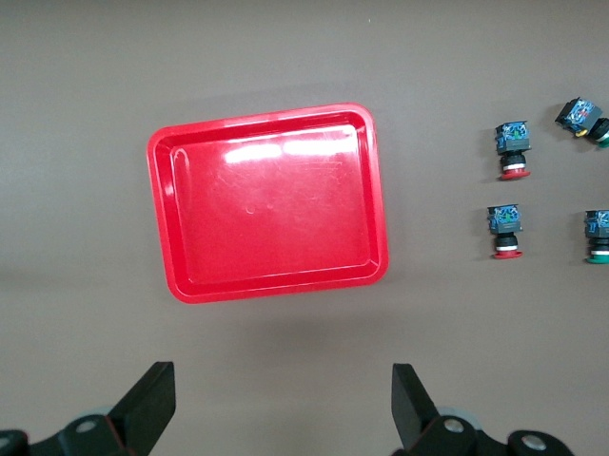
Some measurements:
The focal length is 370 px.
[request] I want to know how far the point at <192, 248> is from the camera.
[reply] From where the picture was taken, the point at <192, 248> is about 57.4 centimeters away.
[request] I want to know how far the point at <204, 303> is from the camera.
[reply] From where the picture was taken, the point at <204, 303> is about 58.3 centimeters away.
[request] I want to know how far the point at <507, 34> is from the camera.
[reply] From where the picture was taken, the point at <507, 34> is about 52.9 centimeters away.
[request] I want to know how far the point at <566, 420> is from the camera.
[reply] From where the picture was taken, the point at <566, 420> is about 58.1 centimeters away.
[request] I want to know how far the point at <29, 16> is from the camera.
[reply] From where the picture was taken, the point at <29, 16> is about 54.9 centimeters away.
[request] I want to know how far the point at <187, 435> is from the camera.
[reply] From where the picture was taken, the point at <187, 435> is about 60.6 centimeters away.
